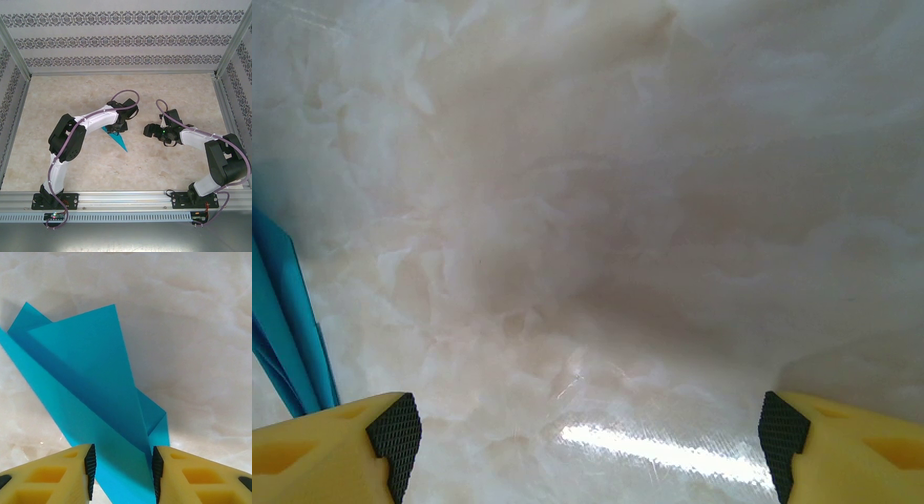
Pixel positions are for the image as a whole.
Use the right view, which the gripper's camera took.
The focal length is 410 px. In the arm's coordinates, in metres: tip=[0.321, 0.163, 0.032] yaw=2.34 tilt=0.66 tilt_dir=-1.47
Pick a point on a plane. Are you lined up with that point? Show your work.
Plane: at (285, 315)
Where the gripper would land if it went straight down: (632, 382)
Offset right in the picture ≈ -0.178 m
Offset up in the picture ≈ 0.001 m
Picture right, in the arm's axes = (cos(yaw), sin(yaw)) = (cos(2.34), sin(2.34)) = (-0.696, 0.718)
Picture up, in the arm's axes = (-sin(yaw), cos(yaw)) = (-0.718, -0.696)
Move = offset right · picture right + offset up · picture up = -0.178 · (-0.696, 0.718) + 0.001 · (-0.718, -0.696) = (0.123, -0.129) m
Target = tip + move = (0.321, 0.163) + (0.123, -0.129) = (0.444, 0.034) m
Distance to move = √(0.123² + (-0.129)²) = 0.178 m
Lined up (within 0.02 m)? 0.178 ≥ 0.02, so no
